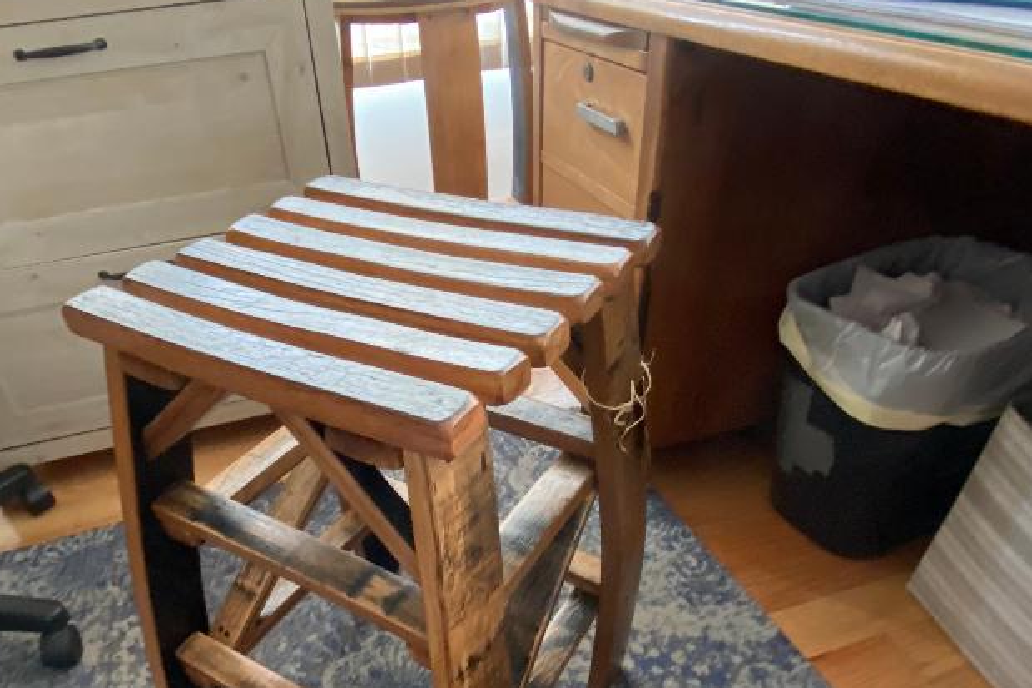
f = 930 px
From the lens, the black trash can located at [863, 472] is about 105.6 cm away.
